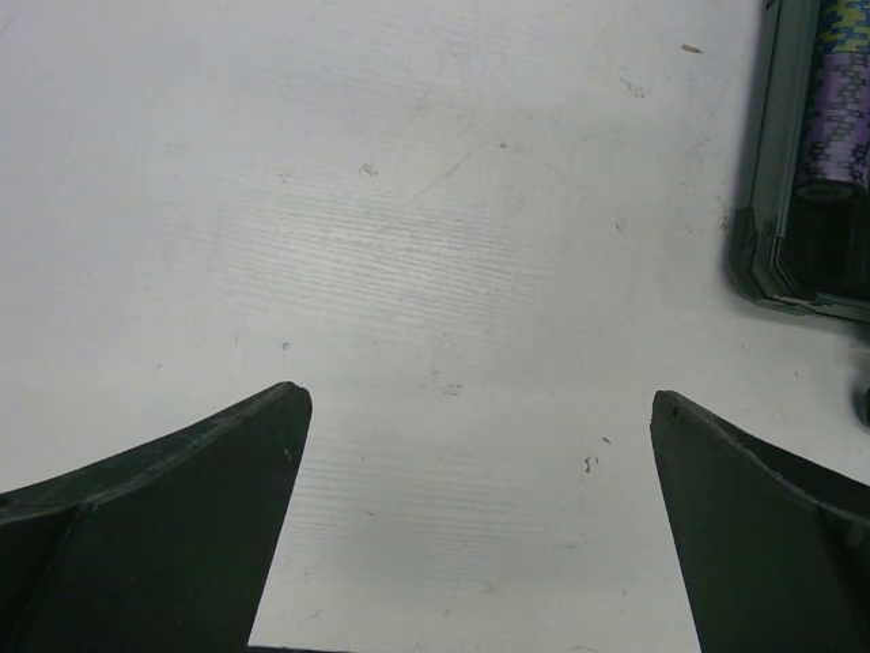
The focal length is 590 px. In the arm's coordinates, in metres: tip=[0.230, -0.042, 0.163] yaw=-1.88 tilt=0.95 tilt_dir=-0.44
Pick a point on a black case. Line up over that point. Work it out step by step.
Black case: pixel (825, 259)
Going straight down, the gripper lands at: (435, 380)
Gap right in the image: about 0.209 m
Gap up in the image: about 0.068 m
Image right, in the arm's axes = (cos(yaw), sin(yaw)) = (cos(-1.88), sin(-1.88)) = (-0.304, -0.953)
Image up, in the arm's axes = (-sin(yaw), cos(yaw)) = (0.953, -0.304)
Move = gap right * image right + gap up * image up = 0.209 * (-0.304, -0.953) + 0.068 * (0.953, -0.304) = (0.001, -0.220) m
Target = tip + move = (0.230, -0.042) + (0.001, -0.220) = (0.231, -0.262) m
Distance to move = sqrt(0.001^2 + (-0.220)^2) = 0.220 m
Already lined up (within 0.02 m)? 0.220 >= 0.02, so no
